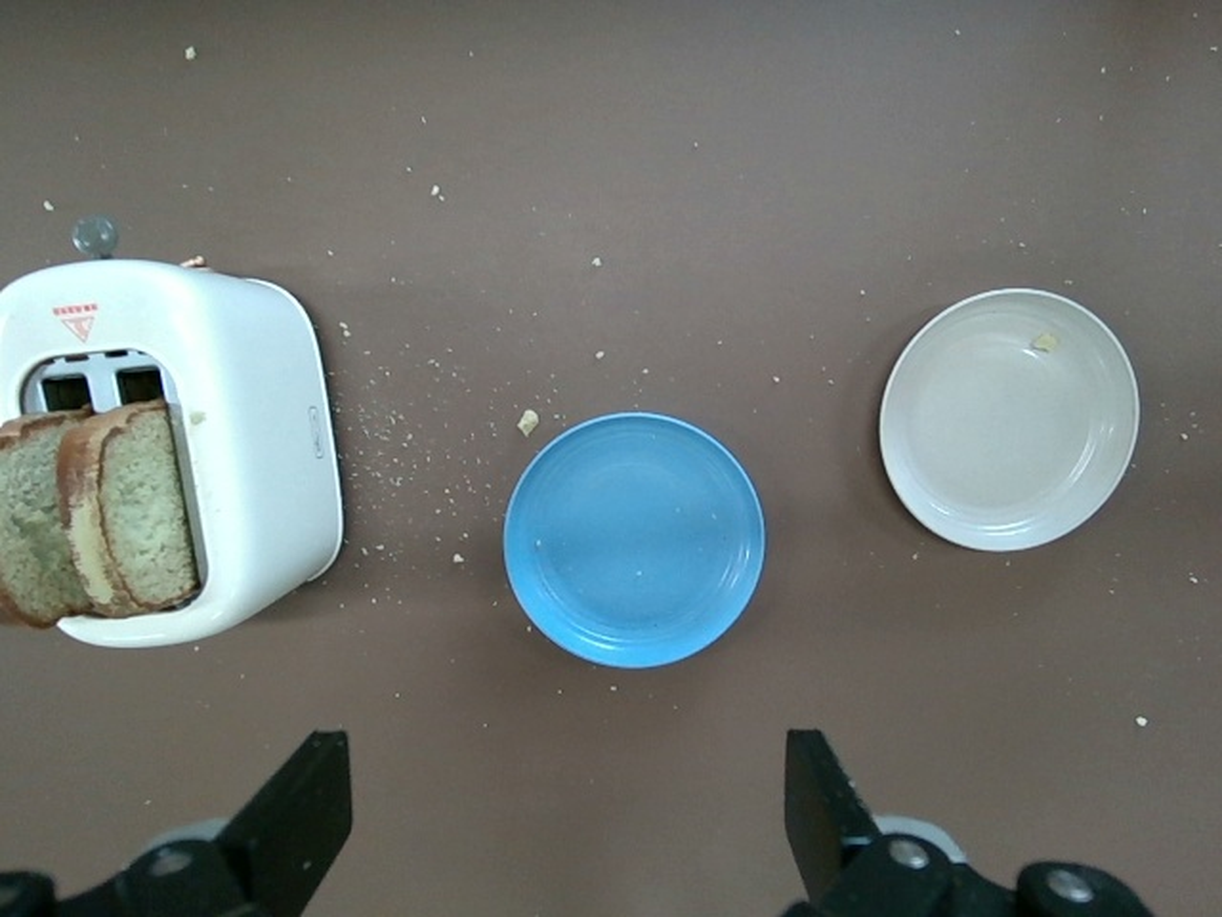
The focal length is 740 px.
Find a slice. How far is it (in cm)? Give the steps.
Position in the image: (121, 486)
Edge pixels: (104, 413), (144, 612)
Size in pixels = √((144 - 104)² + (612 - 413)²) = 203 px
Actual size ≈ 10.7 cm
Depth = focal length × actual size / size in pixels = 740 × 10.7 / 203 = 39.0 cm
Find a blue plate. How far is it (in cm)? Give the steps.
Position in the image: (634, 520)
Edge pixels: (505, 539), (764, 539)
Size in pixels = 764 - 505 = 259 px
Actual size ≈ 19.8 cm
Depth = focal length × actual size / size in pixels = 740 × 19.8 / 259 = 56.6 cm
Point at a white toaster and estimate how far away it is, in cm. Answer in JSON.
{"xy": [104, 335], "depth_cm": 40.3}
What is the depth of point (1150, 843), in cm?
62.1
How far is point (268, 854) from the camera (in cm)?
11.5
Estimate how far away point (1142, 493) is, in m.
0.58
